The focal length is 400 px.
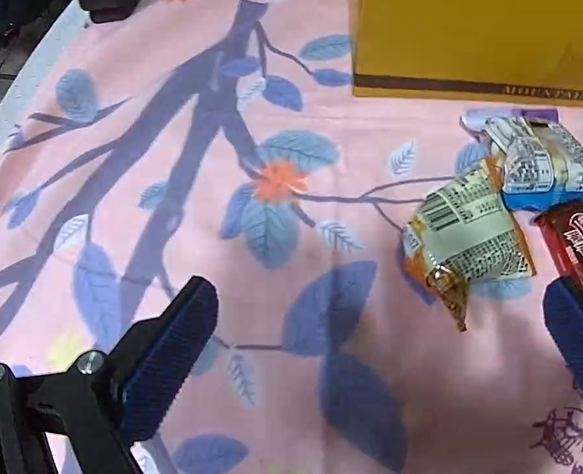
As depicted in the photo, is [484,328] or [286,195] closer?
[484,328]

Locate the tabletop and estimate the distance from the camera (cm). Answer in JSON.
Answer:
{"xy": [185, 167], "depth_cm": 20.6}

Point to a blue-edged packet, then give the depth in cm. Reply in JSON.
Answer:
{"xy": [550, 167], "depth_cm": 16.3}

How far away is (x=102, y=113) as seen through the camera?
0.22 m

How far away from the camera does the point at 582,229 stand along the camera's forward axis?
152 mm

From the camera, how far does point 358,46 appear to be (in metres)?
0.18

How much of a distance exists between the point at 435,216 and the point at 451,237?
0.01 meters

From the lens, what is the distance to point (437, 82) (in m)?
0.20

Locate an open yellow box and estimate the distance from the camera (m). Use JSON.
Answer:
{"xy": [543, 11], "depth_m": 0.143}

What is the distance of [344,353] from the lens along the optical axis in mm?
159

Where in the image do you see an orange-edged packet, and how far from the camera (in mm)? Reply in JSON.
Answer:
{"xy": [465, 239], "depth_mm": 146}

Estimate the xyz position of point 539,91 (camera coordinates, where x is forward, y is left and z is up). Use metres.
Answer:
(0.193, -0.146, 0.084)

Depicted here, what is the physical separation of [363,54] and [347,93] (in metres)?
0.03

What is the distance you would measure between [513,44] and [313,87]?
11.8 cm

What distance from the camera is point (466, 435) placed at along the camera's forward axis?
5.40 inches

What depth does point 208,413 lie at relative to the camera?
15.3cm

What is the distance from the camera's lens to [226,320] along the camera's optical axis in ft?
0.56

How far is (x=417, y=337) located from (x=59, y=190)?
0.20 meters

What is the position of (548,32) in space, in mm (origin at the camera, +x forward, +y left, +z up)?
(154, -129, 103)

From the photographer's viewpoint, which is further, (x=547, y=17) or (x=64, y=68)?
(x=64, y=68)
